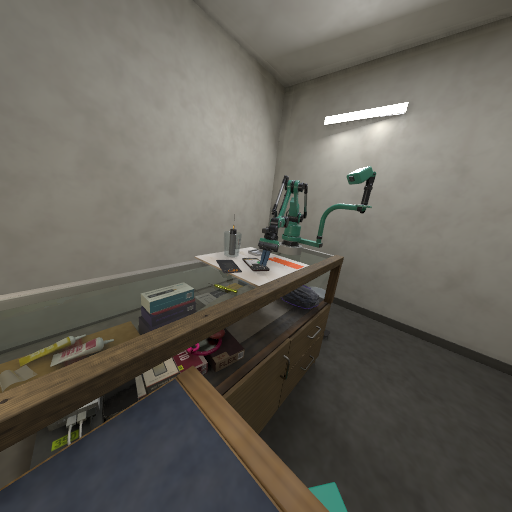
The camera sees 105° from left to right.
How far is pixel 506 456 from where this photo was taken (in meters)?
0.95

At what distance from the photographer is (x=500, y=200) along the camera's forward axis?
140.0cm

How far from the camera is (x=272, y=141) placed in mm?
2395

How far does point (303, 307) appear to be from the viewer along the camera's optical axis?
1069mm

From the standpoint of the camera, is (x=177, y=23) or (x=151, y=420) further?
(x=177, y=23)

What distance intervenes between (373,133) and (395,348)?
6.397 feet

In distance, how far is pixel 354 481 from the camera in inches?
31.78

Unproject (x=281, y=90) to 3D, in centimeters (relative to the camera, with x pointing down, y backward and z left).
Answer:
(-195.4, -228.6, -30.1)

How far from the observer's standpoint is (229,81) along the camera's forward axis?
1765 mm

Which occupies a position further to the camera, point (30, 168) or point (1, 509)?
point (30, 168)

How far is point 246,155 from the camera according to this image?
7.023 feet

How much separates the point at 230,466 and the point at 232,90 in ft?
7.90

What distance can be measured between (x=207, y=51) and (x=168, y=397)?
2263 mm

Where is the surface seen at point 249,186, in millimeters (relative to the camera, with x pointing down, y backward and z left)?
(-825, -2298, 77)

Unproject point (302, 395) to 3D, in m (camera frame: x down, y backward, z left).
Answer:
(0.826, -1.147, -0.275)

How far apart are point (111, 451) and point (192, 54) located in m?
2.20

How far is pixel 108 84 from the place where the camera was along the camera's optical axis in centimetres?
118.0

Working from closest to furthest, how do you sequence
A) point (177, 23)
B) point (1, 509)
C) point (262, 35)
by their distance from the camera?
point (1, 509)
point (177, 23)
point (262, 35)

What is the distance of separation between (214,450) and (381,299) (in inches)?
85.57

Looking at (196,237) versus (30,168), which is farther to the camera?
(196,237)

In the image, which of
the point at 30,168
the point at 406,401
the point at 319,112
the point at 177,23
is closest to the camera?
the point at 30,168

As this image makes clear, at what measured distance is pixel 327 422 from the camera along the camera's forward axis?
1.02 metres

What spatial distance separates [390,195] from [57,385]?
7.539 ft
